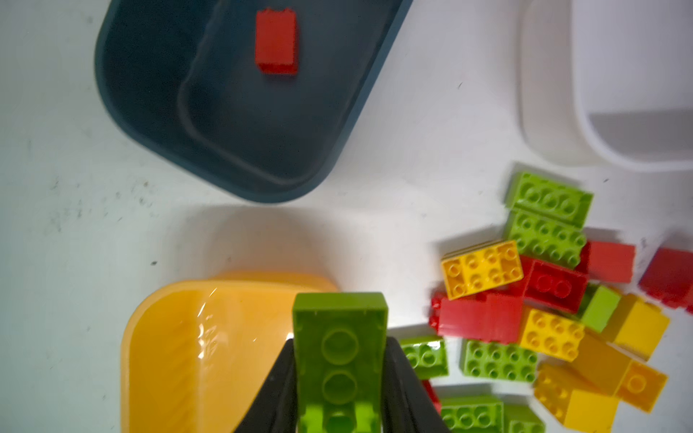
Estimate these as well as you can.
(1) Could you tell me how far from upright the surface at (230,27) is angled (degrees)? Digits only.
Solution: 86
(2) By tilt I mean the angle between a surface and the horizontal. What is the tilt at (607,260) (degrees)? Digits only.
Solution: 1
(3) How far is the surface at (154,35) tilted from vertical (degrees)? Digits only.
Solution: 5
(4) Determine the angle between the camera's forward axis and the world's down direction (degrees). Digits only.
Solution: 4
